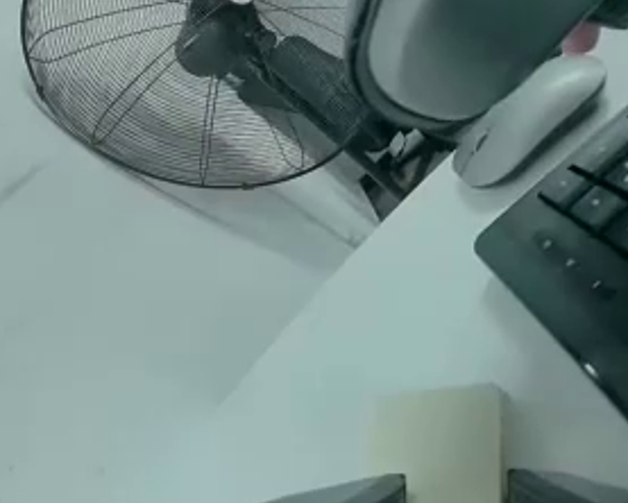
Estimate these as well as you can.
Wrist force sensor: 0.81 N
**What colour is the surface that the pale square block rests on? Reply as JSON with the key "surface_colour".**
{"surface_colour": "white"}

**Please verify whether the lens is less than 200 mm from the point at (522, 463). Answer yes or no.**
yes

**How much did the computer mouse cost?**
I can't tell the mouse's price from a photo.

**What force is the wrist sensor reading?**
The wrist force sensor reads 0.81 N.

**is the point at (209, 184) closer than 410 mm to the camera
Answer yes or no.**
no

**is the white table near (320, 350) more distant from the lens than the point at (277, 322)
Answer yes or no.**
no

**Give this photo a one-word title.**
Workspace

